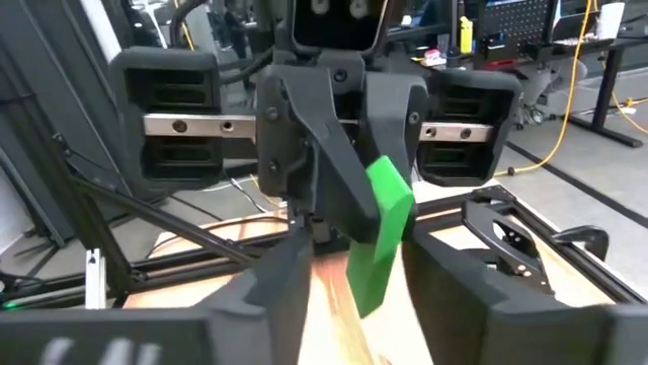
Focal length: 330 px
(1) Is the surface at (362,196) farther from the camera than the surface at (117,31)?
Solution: nope
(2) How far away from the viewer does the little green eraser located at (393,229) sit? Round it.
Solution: 11 centimetres
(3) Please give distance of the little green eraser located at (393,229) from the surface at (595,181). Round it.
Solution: 264 centimetres
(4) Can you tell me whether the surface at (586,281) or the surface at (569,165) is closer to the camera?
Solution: the surface at (586,281)
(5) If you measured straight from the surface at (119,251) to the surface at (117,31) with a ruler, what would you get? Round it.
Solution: 315 centimetres
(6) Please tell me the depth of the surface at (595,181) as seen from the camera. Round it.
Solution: 212 centimetres
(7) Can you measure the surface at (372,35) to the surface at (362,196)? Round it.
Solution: 9 centimetres
